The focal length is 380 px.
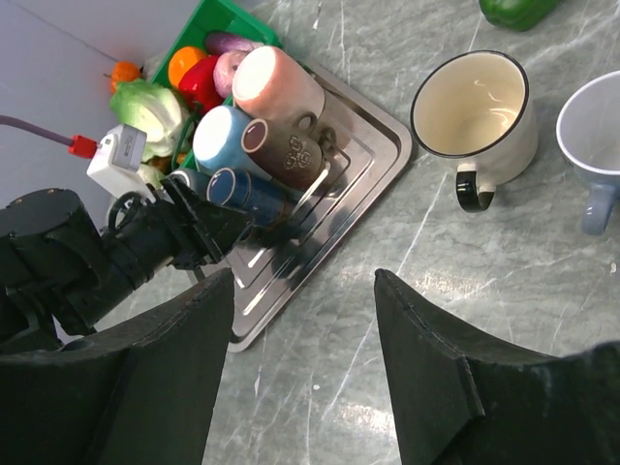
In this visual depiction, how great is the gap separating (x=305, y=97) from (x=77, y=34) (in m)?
0.620

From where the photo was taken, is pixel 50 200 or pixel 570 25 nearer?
pixel 50 200

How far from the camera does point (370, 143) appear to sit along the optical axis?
1.446ft

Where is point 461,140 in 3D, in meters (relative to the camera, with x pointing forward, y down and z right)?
(0.364, -0.086, 0.138)

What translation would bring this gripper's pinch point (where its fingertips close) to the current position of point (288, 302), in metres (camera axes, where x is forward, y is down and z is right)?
(0.309, 0.068, -0.030)

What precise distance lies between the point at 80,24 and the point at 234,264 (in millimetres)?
623

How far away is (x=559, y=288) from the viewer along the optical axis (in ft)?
0.990

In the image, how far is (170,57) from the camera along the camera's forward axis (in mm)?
662

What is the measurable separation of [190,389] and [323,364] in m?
0.330

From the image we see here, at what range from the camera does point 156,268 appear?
1.148ft

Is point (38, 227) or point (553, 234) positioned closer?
point (38, 227)

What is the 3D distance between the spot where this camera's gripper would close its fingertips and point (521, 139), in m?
0.229

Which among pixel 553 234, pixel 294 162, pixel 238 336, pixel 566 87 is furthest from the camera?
pixel 238 336

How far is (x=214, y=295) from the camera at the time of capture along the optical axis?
12.0cm

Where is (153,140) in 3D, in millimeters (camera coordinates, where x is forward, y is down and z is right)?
(554, -131, -239)

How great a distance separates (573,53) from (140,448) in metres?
0.422

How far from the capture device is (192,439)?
101 millimetres

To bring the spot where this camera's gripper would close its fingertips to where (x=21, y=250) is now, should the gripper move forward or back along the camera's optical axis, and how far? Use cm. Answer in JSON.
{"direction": "forward", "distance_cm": 11.6}

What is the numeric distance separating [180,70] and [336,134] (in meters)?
0.328

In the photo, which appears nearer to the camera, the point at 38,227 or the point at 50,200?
the point at 38,227

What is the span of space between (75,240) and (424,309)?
0.275 m

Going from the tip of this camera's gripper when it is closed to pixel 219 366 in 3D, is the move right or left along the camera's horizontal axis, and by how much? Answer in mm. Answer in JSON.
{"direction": "left", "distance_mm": 27}

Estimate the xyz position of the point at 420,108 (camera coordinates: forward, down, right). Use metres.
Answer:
(0.319, -0.102, 0.087)

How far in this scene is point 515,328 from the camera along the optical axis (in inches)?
12.30

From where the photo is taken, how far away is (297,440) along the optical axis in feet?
1.334

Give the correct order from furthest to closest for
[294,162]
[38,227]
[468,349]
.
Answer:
[294,162] → [38,227] → [468,349]

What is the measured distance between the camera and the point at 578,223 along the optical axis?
0.996 feet
